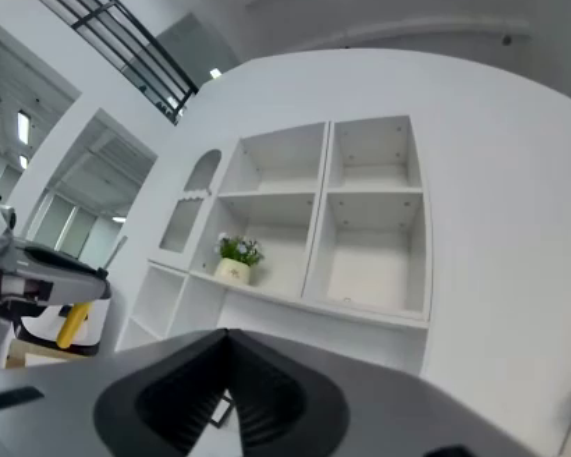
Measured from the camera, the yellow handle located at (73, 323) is 139 millimeters away.
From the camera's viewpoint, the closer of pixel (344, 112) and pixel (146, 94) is pixel (344, 112).
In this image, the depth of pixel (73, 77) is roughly 952 millimeters.
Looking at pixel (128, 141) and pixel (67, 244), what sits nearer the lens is pixel (128, 141).
